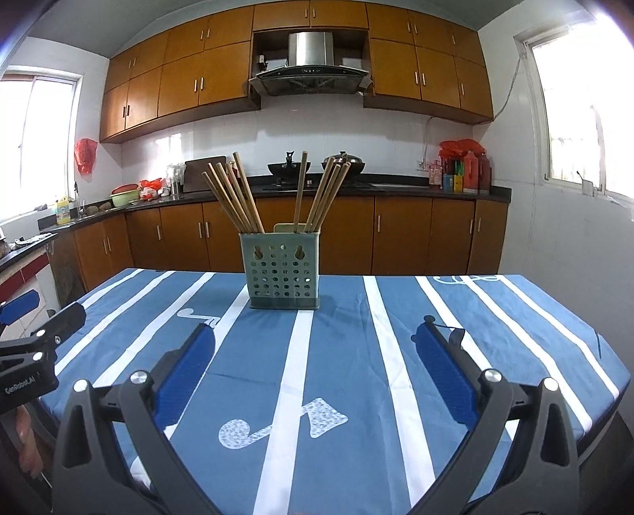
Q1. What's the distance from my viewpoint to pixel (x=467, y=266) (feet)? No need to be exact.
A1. 5 feet

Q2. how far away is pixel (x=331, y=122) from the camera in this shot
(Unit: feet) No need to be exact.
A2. 6 feet

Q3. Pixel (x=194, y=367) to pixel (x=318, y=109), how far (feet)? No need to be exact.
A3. 7 feet

